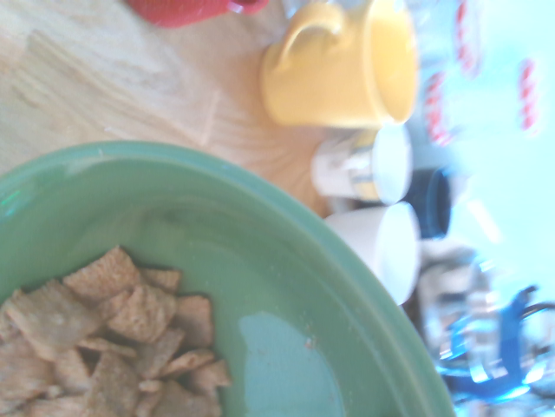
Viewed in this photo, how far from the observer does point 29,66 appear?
30.3cm

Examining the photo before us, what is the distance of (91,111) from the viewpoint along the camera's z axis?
1.109 feet

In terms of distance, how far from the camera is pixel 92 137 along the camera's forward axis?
1.106 feet

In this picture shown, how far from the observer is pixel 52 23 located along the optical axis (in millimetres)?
315

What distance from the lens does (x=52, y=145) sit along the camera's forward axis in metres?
0.32

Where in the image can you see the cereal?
(105, 334)

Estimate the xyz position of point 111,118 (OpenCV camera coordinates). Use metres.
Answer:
(-0.111, -0.056, 0.351)

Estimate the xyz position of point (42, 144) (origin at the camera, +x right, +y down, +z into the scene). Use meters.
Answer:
(-0.138, -0.034, 0.310)

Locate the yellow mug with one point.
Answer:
(347, 65)

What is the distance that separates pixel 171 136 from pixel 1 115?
0.13m

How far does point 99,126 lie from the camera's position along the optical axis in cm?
34.2

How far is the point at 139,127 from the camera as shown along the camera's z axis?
14.54 inches

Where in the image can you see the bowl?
(259, 295)

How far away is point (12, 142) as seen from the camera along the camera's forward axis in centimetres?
29.5
